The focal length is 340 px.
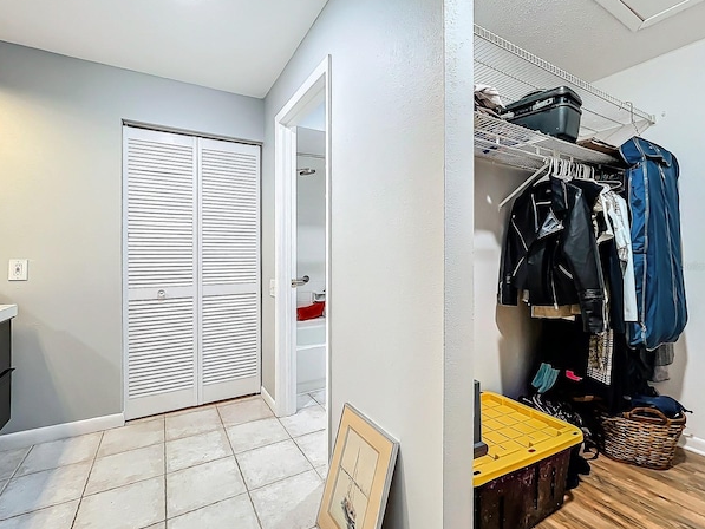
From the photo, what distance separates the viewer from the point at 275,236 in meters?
2.43

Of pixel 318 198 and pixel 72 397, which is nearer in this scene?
pixel 72 397

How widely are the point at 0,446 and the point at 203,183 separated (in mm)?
1997

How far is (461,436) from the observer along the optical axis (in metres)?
1.03

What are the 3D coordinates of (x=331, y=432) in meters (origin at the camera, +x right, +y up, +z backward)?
(-0.11, -0.83, -1.68)

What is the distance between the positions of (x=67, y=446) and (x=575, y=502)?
2.75 m

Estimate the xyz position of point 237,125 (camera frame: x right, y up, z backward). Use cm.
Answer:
(-88, 106, -263)

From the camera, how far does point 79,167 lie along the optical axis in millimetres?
2160

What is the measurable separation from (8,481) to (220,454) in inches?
39.4

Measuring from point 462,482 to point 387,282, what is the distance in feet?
2.16

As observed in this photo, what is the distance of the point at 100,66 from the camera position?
2.19 metres

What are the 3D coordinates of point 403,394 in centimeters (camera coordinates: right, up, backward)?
(17, -45, -118)

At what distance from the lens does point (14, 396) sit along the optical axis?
2007mm

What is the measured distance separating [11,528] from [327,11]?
8.83ft

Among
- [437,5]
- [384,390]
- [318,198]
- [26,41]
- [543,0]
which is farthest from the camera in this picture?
[318,198]

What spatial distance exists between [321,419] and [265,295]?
1021mm

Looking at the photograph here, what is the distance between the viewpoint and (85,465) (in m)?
1.83

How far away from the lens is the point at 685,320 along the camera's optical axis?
1.89m

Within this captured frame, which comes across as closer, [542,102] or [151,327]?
[542,102]

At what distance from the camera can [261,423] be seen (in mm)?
2328

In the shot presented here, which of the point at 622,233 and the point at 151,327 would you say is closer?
the point at 622,233

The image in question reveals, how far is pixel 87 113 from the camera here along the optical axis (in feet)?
7.11

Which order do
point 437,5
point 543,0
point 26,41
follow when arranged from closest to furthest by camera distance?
point 437,5
point 543,0
point 26,41
